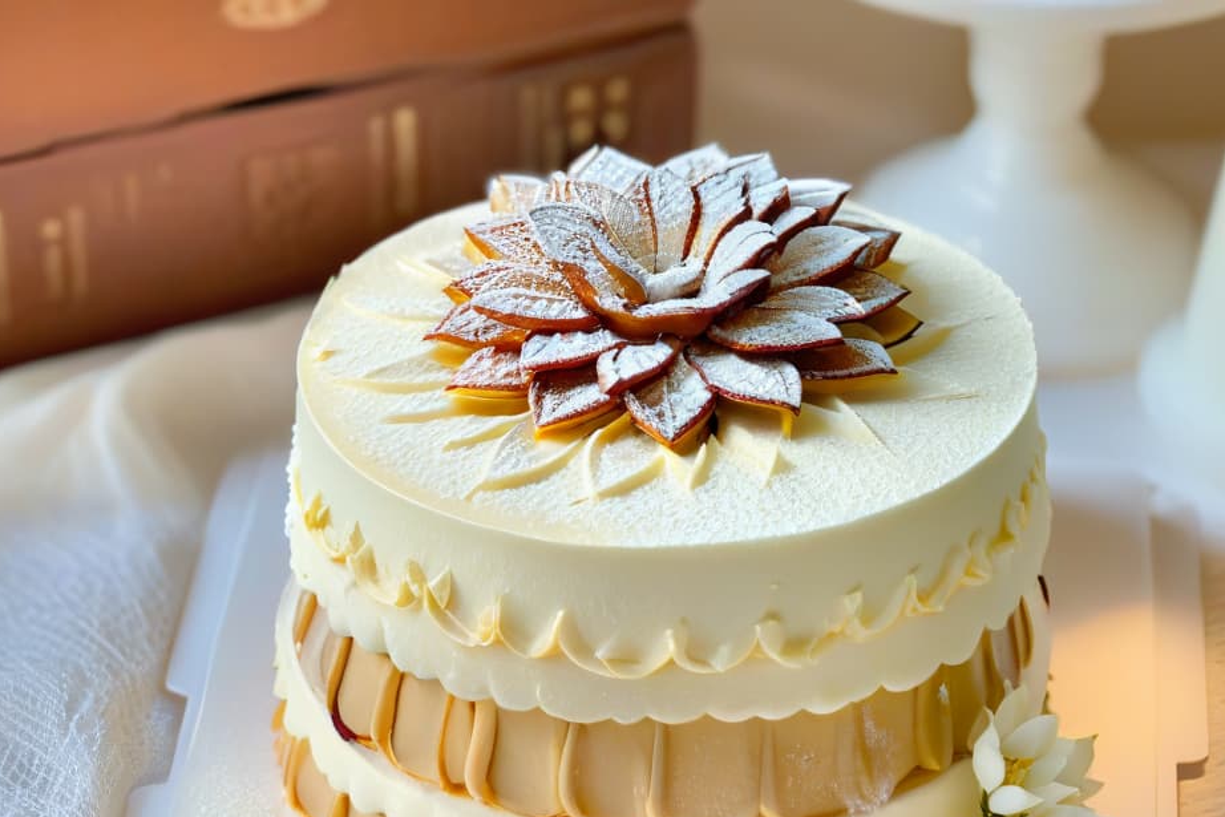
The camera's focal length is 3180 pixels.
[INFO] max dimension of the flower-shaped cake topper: 102 millimetres
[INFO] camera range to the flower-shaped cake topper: 674 millimetres
